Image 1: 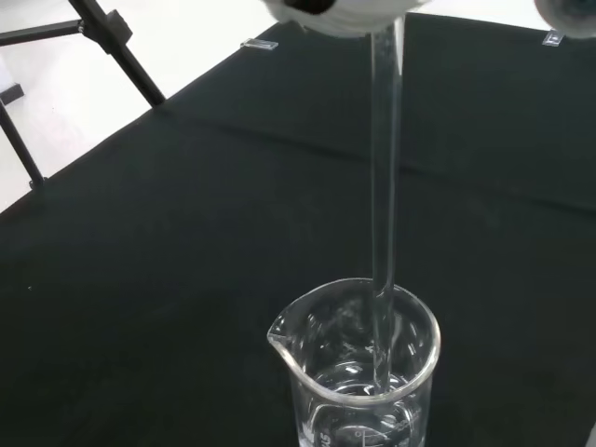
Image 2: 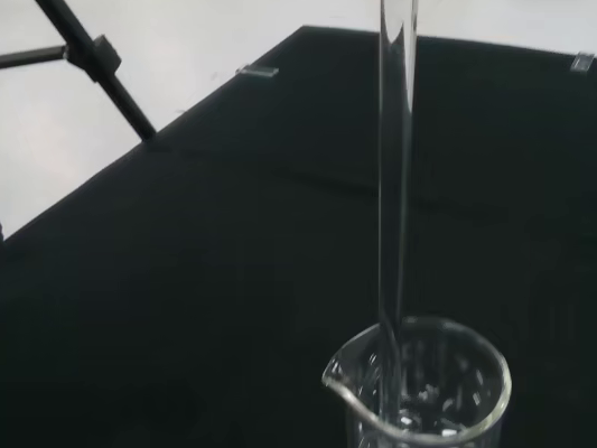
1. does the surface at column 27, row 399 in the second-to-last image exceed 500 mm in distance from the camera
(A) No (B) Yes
A
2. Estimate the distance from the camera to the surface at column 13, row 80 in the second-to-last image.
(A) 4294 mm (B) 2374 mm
B
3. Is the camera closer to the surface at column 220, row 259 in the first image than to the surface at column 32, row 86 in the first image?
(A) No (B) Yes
B
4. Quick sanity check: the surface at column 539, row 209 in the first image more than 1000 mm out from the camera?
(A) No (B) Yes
A
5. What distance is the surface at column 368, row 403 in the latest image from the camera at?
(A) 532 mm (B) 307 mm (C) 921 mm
B
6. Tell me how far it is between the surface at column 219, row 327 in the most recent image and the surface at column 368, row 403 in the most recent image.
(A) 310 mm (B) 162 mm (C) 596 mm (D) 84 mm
B
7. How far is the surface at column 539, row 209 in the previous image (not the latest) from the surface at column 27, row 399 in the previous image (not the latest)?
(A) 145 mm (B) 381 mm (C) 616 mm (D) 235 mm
B
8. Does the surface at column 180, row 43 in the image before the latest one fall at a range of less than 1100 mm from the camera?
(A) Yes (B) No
B
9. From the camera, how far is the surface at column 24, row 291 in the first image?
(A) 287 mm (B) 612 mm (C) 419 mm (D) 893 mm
C
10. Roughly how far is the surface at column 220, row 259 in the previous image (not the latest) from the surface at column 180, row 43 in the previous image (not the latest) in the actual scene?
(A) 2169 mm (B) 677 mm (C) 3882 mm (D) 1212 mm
A
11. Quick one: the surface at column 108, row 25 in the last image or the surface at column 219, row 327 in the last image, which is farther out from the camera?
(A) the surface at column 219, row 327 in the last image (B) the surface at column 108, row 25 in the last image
B
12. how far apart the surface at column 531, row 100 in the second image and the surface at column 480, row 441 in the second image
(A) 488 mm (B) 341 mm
A
